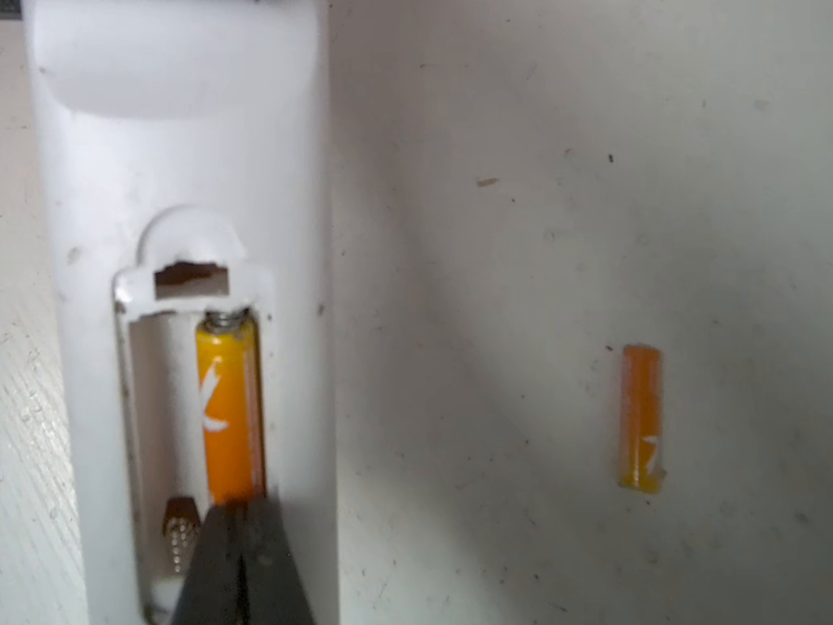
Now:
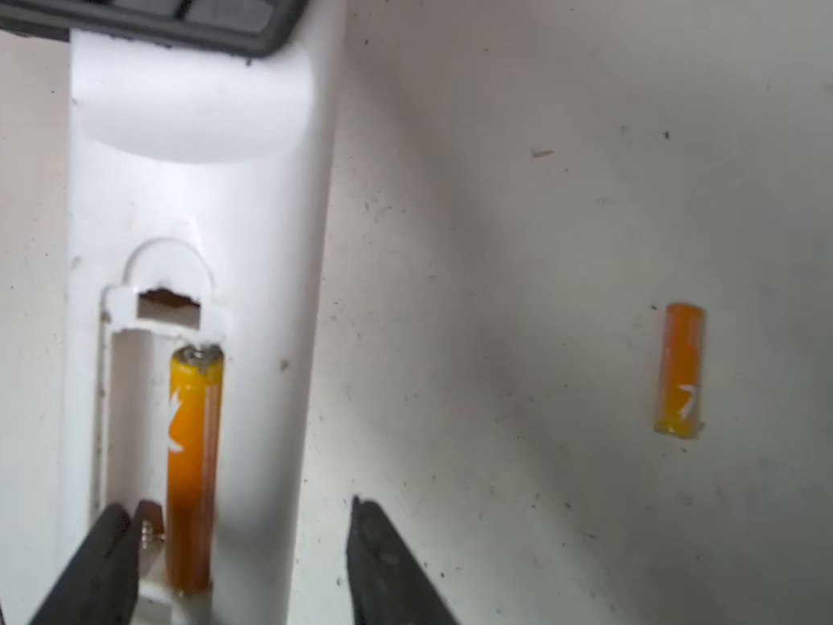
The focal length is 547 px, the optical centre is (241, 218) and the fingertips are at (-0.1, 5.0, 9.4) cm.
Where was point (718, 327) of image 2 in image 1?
[674, 368]
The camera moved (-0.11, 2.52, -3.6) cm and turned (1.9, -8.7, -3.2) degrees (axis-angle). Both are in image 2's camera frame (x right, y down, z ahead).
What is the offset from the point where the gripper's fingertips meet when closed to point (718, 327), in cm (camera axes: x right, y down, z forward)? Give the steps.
Same point in image 1: (674, 368)
Lens distortion: small
Without the rotation = (674, 368) rotated by (-1.9, 8.7, 3.2) degrees = (824, 443)
Disparity in y = 443 − 327 = 116 px
Pixels from centre = 443 − 218 = 225 px
Depth = (focal length × move down − pixels from centre × move ahead) / disparity = (547 × 2.52 − 225 × (-3.6)) / 116 = (1378.44 − (-810)) / 116 = 2188.44 / 116 = 18.9 cm
Right of the camera ≈ 16.6 cm
Down from the camera ≈ 3.6 cm
From the fingertips = (right, down, depth) − fingertips = (16.6, 3.6, 18.9) − (-0.1, 5.0, 9.4) = (16.7, -1.4, 9.5) cm
Would the fingertips close on that exact spot? no
